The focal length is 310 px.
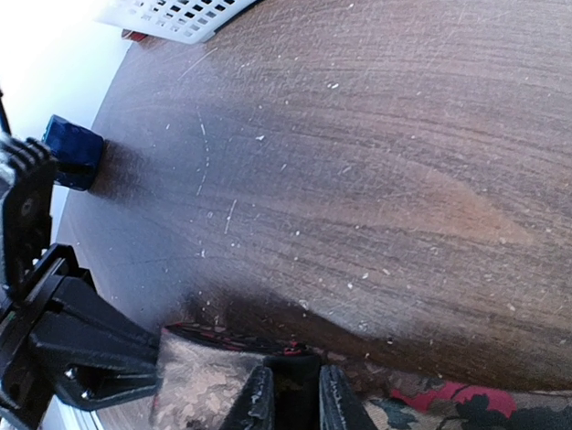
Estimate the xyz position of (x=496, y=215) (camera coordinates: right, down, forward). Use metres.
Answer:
(0.066, 0.000, 0.082)

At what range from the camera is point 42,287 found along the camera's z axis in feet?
0.389

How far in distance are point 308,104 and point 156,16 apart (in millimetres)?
159

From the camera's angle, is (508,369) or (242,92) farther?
(242,92)

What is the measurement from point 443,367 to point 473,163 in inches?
2.65

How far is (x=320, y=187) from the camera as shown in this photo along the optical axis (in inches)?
5.05

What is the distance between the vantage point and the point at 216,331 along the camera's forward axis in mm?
120

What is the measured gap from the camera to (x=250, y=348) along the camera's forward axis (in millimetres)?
100

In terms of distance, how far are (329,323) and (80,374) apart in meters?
0.121

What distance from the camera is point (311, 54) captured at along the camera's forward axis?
0.154 metres

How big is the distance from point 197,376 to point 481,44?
6.60 inches

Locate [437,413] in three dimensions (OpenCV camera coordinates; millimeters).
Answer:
(42, 56, 68)

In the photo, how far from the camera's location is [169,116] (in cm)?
24.5

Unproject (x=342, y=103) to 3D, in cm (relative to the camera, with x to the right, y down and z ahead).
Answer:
(2.5, -5.0, 13.2)

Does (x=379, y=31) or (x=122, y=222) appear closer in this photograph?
(x=379, y=31)

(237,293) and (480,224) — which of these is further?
(237,293)

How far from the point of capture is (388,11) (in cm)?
12.8

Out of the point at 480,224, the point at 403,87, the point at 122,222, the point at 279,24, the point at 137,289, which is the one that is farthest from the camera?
the point at 122,222

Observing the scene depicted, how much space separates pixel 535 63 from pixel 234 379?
0.515ft

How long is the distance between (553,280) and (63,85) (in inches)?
26.47

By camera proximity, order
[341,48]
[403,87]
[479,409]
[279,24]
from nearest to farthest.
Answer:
1. [479,409]
2. [403,87]
3. [341,48]
4. [279,24]

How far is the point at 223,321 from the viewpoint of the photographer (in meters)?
0.145

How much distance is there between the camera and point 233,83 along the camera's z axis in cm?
19.3
